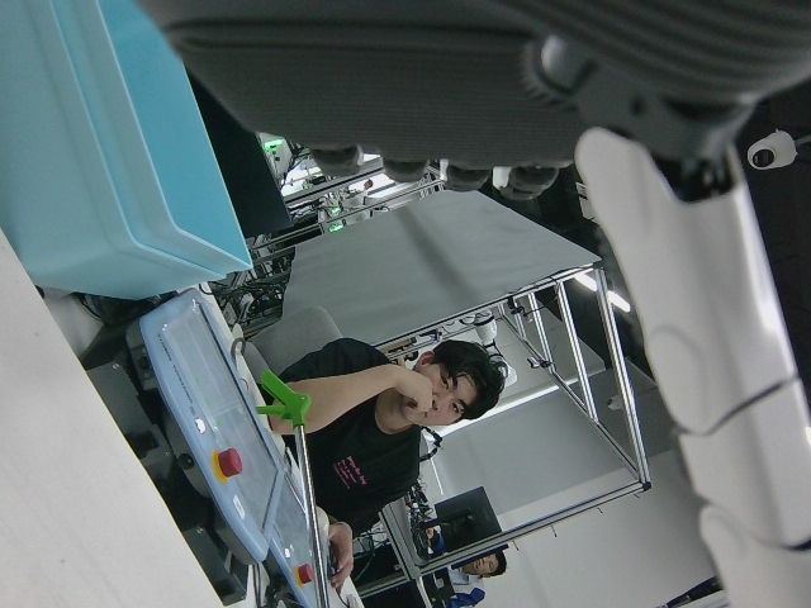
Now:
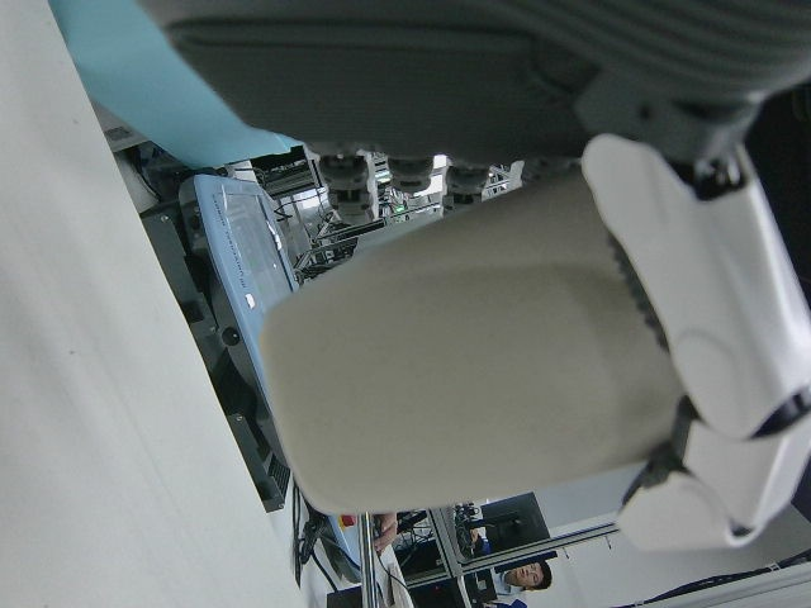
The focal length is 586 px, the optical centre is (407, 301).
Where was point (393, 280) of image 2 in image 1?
out of view
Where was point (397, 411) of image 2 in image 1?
out of view
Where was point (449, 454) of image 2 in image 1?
out of view
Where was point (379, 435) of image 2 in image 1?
out of view
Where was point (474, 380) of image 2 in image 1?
out of view
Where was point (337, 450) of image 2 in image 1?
out of view
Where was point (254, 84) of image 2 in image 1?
on the gripper
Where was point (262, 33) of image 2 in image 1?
on the gripper
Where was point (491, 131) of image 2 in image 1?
on the gripper
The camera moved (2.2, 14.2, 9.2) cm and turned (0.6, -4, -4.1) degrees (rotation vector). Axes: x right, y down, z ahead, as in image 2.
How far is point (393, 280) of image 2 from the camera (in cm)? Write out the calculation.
Match in image 1: out of view, so can't triangulate
Estimated depth ≈ 11.6 cm
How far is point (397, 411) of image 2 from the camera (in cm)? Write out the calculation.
Match in image 1: out of view, so can't triangulate
Estimated depth ≈ 11.3 cm
